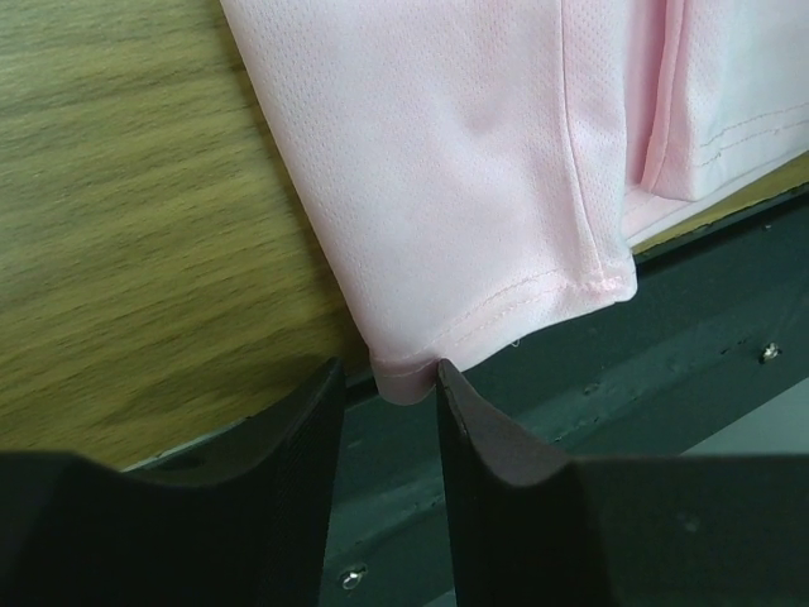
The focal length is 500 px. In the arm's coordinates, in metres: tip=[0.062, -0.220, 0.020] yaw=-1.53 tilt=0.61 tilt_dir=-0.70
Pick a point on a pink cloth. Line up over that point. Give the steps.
Pink cloth: at (484, 151)
Where the gripper would land: (384, 369)
Gap right in the image ≈ 0.035 m
Gap up in the image ≈ 0.062 m
Image right, in the arm's axes = (cos(yaw), sin(yaw)) = (cos(-1.53), sin(-1.53)) = (0.041, -0.999)
Image up, in the arm's axes = (-sin(yaw), cos(yaw)) = (0.999, 0.041)
Move = gap right × image right + gap up × image up = 0.035 × (0.041, -0.999) + 0.062 × (0.999, 0.041) = (0.063, -0.032) m
Goal = tip + move = (0.062, -0.220) + (0.063, -0.032) = (0.125, -0.252) m
Distance to move = √(0.063² + (-0.032)²) = 0.071 m
Already lined up (within 0.02 m)? 0.071 ≥ 0.02, so no
